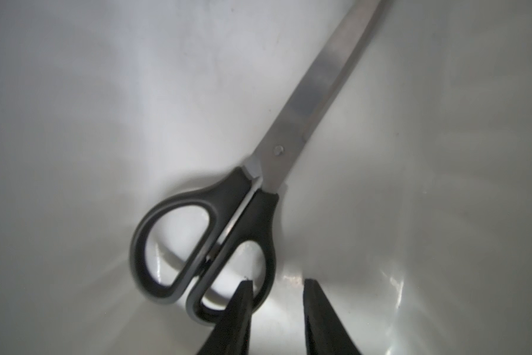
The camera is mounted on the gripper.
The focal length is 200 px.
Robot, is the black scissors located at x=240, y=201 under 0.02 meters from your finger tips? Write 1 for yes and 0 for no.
0

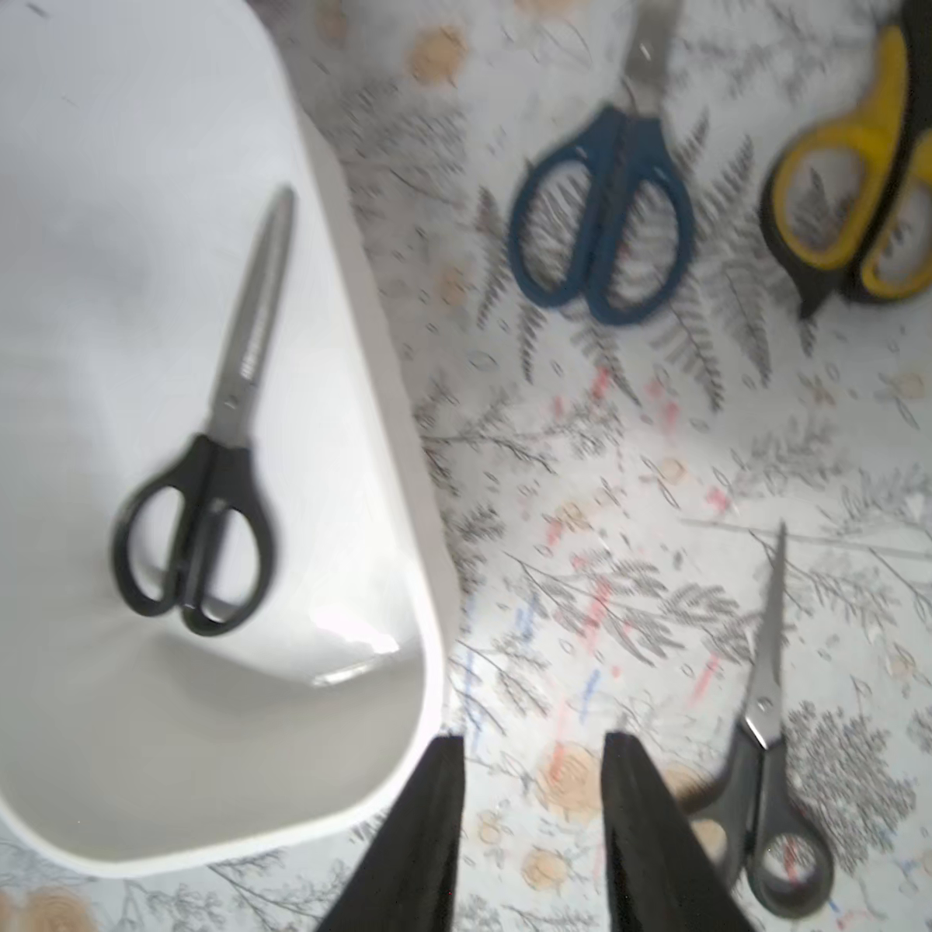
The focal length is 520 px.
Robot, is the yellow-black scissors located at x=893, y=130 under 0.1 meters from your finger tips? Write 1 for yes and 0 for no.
0

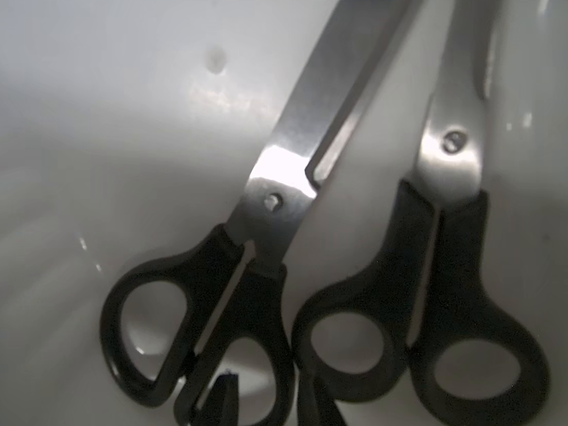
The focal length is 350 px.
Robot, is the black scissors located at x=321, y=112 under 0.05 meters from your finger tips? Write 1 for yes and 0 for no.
0

